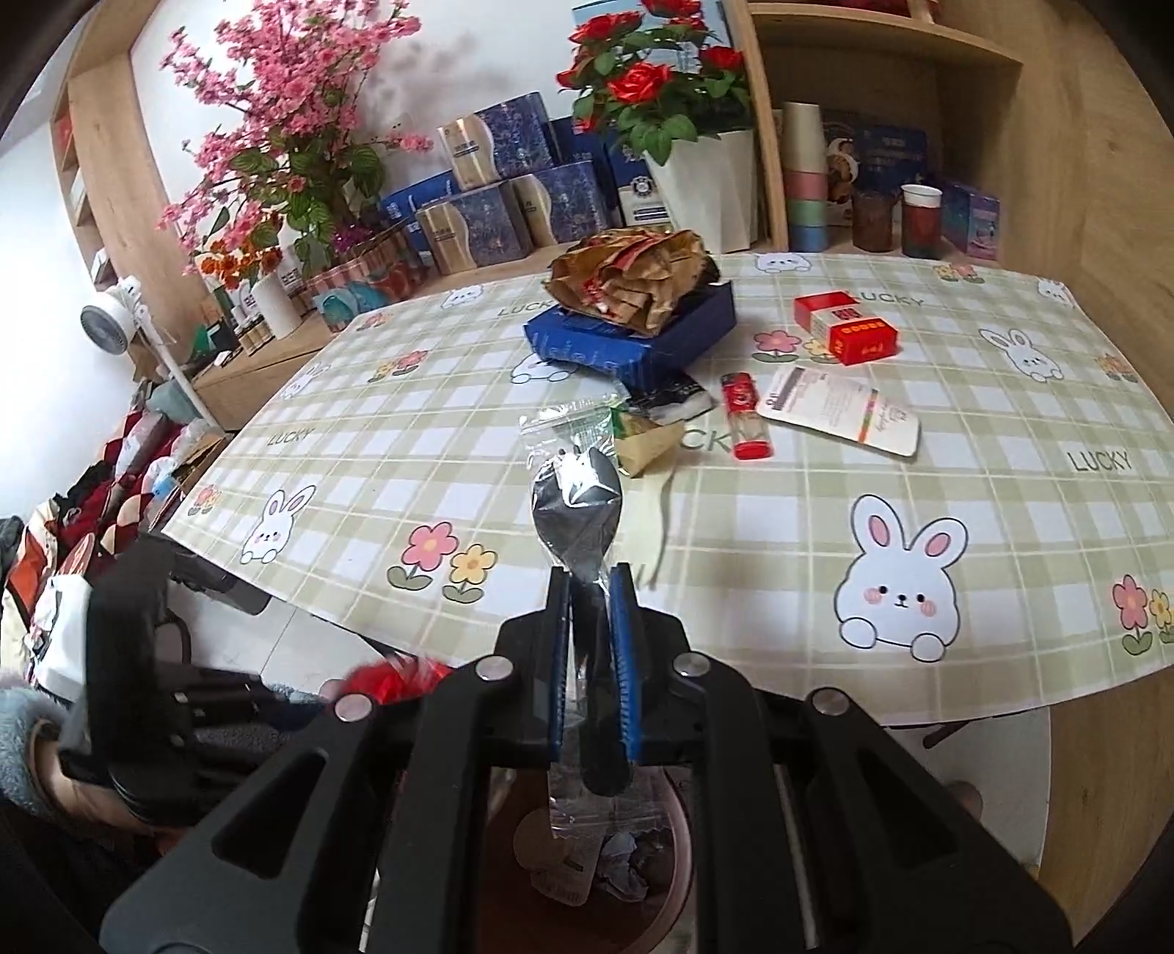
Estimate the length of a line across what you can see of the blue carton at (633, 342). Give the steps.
Physical span ≈ 16.3 cm
Edges: (539, 356), (732, 329)
Apparent span = √((732 - 539)² + (356 - 329)²) = 195 px
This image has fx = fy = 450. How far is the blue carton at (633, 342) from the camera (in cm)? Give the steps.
Distance = focal length · physical span / apparent span = 450 · 16.3 / 195 = 37.6 cm
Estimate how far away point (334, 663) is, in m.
0.791
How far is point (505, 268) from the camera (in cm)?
79.9
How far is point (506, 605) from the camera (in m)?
0.234
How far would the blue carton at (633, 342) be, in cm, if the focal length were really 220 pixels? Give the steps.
Distance = focal length · physical span / apparent span = 220 · 16.3 / 195 = 18.4 cm
